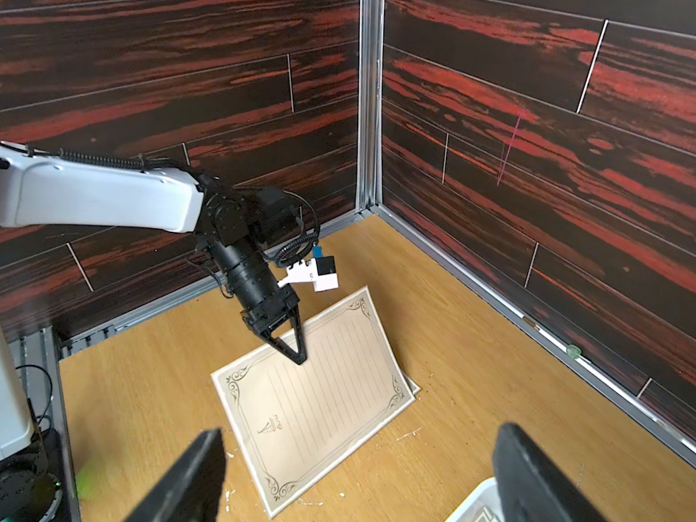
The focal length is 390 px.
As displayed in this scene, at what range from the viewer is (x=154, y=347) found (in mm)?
720

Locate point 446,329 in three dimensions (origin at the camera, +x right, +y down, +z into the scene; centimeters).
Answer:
(18.3, 11.5, 74.2)

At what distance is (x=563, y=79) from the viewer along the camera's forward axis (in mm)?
527

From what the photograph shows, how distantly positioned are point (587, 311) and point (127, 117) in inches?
31.70

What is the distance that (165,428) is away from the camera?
0.616m

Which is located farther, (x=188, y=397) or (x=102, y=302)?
(x=102, y=302)

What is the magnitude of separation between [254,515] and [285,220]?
36.0cm

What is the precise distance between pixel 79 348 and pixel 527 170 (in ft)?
2.768

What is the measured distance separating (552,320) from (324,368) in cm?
42.1

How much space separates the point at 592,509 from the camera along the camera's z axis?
0.071 metres

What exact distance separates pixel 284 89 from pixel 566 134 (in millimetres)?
512

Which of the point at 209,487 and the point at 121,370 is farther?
the point at 121,370

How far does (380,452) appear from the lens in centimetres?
58.9

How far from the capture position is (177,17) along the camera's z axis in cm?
58.8

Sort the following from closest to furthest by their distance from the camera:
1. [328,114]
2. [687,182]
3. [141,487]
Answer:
1. [687,182]
2. [141,487]
3. [328,114]

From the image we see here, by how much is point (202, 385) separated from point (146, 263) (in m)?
0.282

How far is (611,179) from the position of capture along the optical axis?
0.529 meters

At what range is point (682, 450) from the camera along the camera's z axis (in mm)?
583

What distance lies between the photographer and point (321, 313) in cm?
59.2

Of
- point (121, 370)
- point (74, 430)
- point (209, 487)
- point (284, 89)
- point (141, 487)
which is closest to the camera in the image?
point (209, 487)

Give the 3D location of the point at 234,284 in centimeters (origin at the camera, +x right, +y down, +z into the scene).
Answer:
(-14.8, 2.7, 51.8)

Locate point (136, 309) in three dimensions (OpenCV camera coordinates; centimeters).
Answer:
(-43.6, 8.9, 82.2)

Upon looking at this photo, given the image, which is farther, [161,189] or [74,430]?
[74,430]
